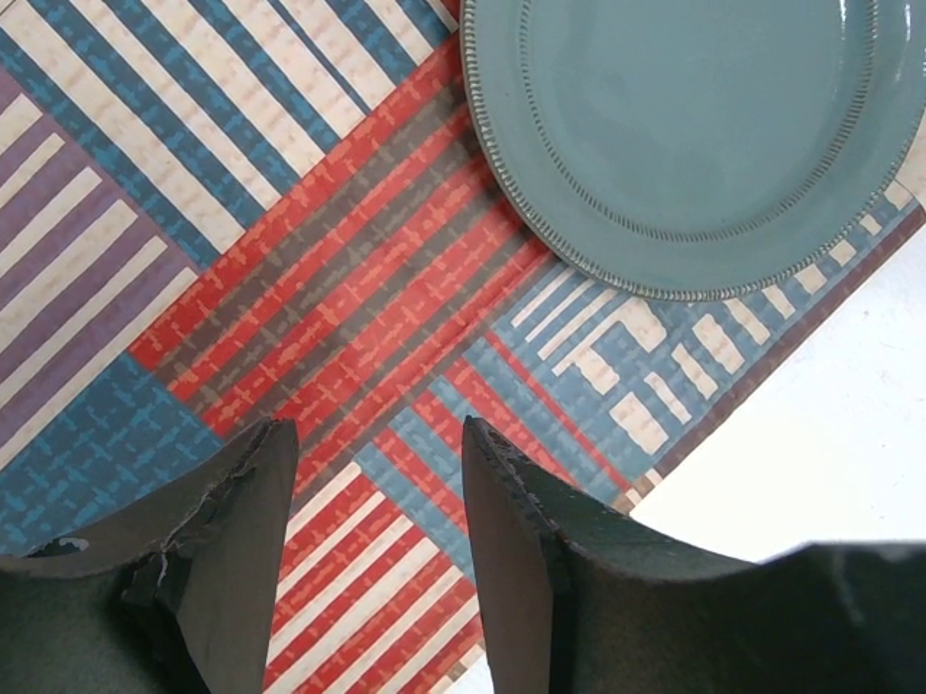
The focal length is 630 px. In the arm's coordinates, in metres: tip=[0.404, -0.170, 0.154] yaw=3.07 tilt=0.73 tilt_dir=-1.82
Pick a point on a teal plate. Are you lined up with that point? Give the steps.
Teal plate: pixel (699, 123)
Going straight down, the gripper lands at: (342, 342)
Error right in the picture ~ 0.162 m
Error up in the picture ~ 0.098 m
Picture right, in the arm's axes = (cos(yaw), sin(yaw)) = (cos(3.07), sin(3.07)) = (-0.997, 0.072)
Picture up, in the arm's axes = (-sin(yaw), cos(yaw)) = (-0.072, -0.997)
Move = error right * picture right + error up * picture up = 0.162 * (-0.997, 0.072) + 0.098 * (-0.072, -0.997) = (-0.169, -0.086) m
Goal = tip + move = (0.404, -0.170) + (-0.169, -0.086) = (0.235, -0.256) m
Distance to move = sqrt((-0.169)**2 + (-0.086)**2) = 0.190 m
Lined up (within 0.02 m)? 0.190 >= 0.02, so no
